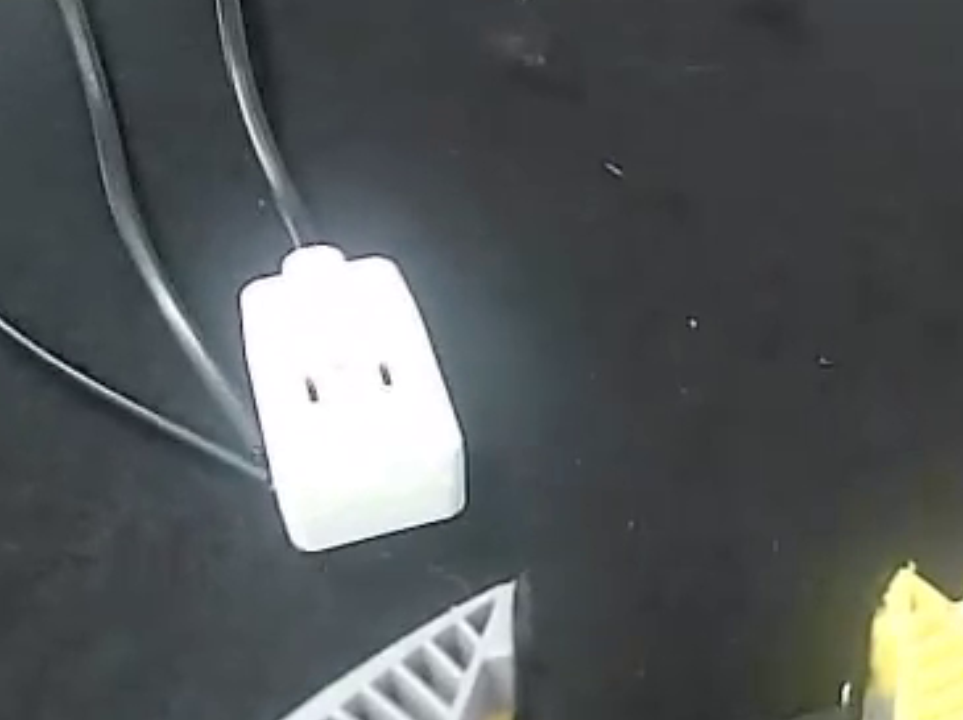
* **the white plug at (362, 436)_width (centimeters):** 2.8
